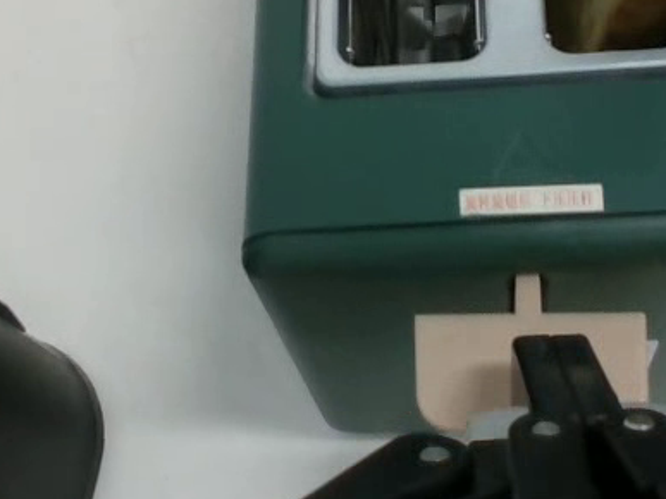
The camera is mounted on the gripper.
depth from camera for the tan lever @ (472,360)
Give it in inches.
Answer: It's roughly 8.8 inches from the lens.
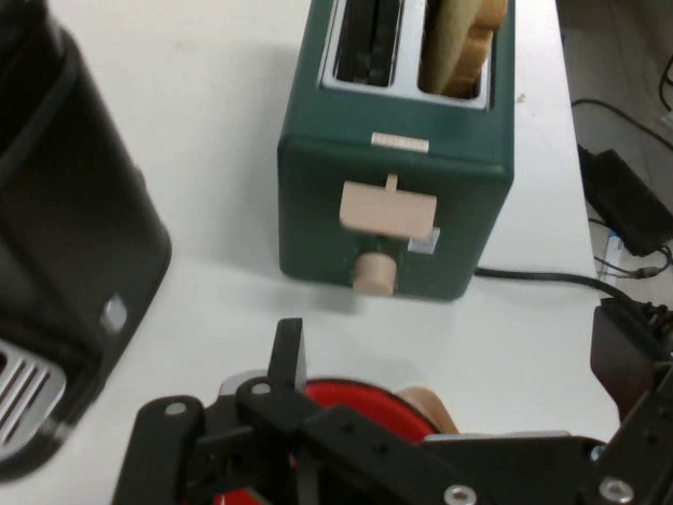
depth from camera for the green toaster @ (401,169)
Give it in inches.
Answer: It's roughly 13.5 inches from the lens.
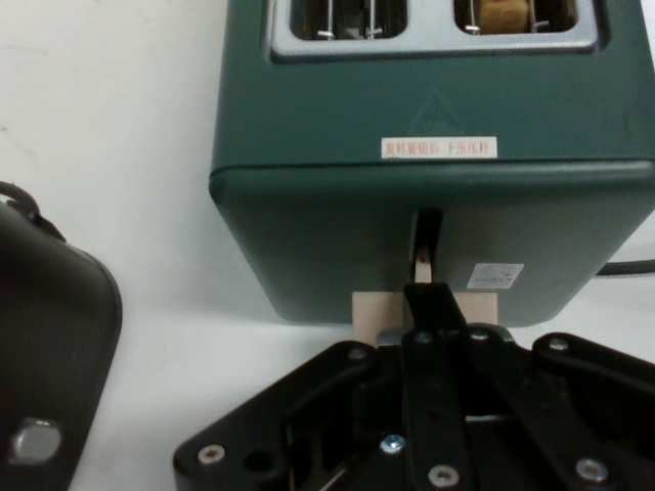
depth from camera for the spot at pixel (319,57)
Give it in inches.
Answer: It's roughly 7.0 inches from the lens.
